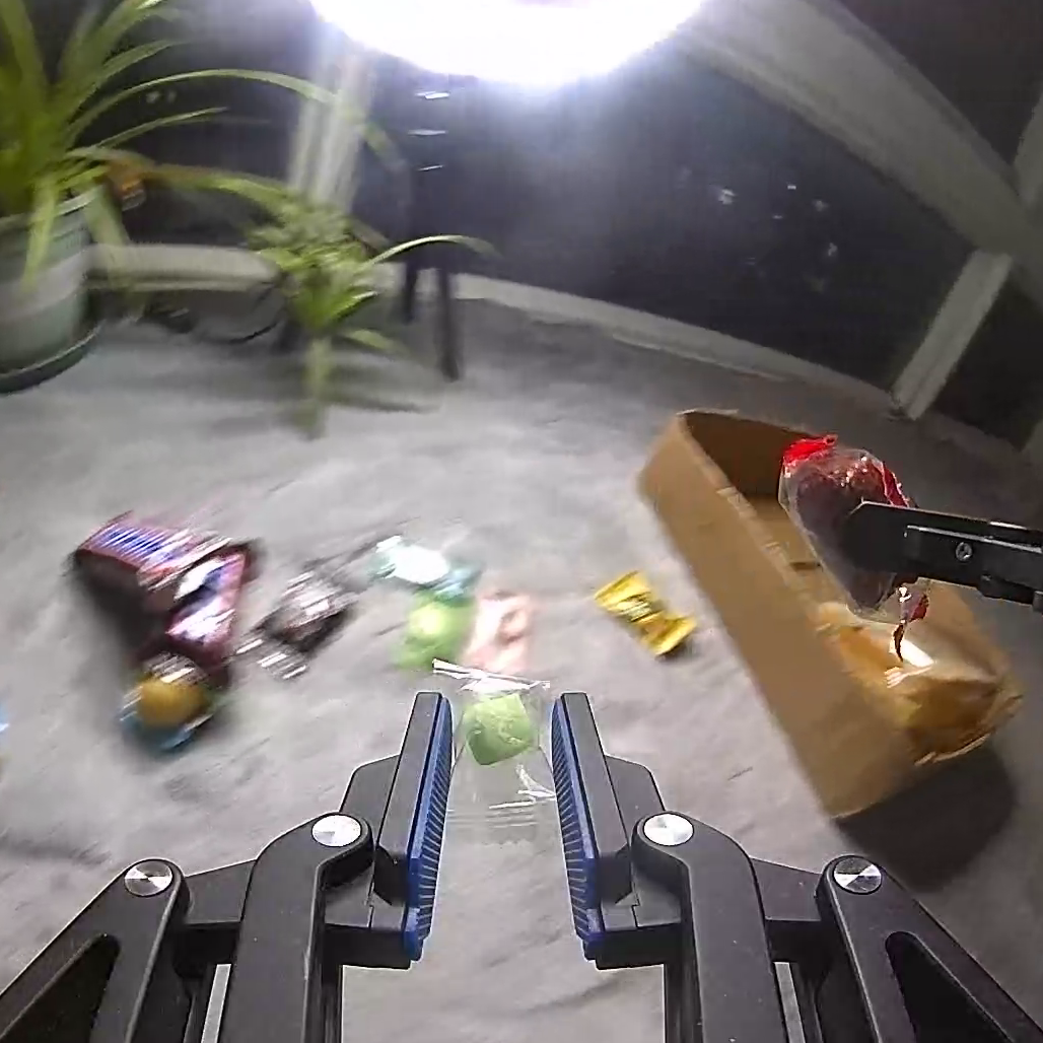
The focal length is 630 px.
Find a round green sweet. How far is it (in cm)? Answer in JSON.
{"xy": [499, 732], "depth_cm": 12.6}
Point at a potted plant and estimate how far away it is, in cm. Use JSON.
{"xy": [5, 281], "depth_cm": 24.9}
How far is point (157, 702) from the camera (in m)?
0.193
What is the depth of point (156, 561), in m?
0.210
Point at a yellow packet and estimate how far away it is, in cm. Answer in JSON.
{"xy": [644, 614], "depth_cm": 31.9}
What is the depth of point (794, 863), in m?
0.237
